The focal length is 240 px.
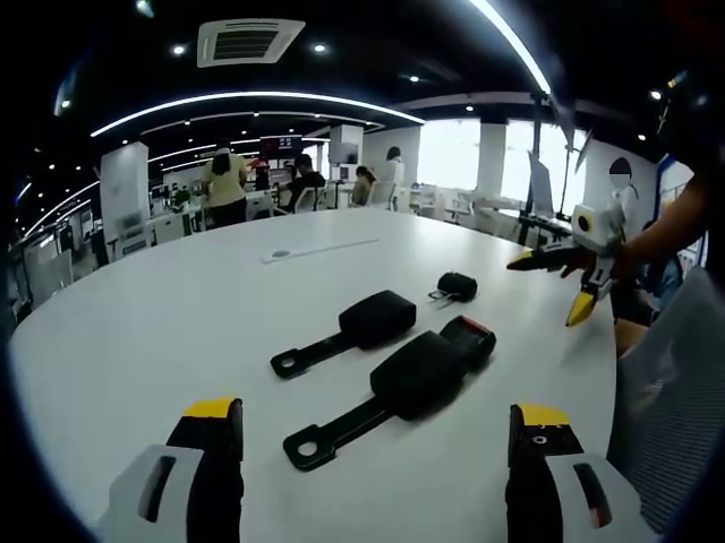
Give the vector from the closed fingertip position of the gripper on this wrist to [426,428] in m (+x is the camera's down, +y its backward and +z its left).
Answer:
(0.044, -0.037, -0.036)

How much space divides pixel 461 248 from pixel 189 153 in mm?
6491

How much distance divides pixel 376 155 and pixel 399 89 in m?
1.923

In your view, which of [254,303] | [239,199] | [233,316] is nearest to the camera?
[233,316]

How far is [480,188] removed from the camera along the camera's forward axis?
11.437 ft

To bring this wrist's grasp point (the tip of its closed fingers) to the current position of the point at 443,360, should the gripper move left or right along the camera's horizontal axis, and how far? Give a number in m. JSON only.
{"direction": "right", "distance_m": 0.051}

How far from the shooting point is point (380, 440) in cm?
14.4

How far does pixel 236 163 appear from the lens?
193.5cm

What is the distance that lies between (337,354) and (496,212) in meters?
2.166

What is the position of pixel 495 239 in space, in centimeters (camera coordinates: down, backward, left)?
(-17.0, -71.4, -40.9)

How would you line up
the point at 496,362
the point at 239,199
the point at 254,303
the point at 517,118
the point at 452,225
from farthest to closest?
1. the point at 517,118
2. the point at 239,199
3. the point at 452,225
4. the point at 254,303
5. the point at 496,362

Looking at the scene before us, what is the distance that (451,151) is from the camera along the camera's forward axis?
145.84 inches

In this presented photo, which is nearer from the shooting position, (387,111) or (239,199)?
(239,199)

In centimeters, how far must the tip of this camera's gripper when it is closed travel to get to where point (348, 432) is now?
5.5

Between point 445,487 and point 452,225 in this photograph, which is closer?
point 445,487

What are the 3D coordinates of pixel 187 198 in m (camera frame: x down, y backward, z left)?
(-1.204, -2.259, 2.439)

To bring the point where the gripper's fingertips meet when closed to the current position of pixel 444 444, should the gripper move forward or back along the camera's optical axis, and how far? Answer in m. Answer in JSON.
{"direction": "forward", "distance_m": 0.024}

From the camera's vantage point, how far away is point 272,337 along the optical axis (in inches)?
9.46

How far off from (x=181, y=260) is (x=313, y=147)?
5.848 meters

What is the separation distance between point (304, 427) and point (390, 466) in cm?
6.8

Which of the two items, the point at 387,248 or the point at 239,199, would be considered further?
the point at 239,199

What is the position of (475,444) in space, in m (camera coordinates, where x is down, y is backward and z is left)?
(0.112, -0.136, -0.074)

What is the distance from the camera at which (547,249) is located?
28.7cm

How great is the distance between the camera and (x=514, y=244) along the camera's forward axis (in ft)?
2.199

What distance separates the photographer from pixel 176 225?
86.64 inches

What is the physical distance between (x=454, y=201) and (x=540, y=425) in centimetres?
403.0

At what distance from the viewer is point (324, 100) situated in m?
3.219
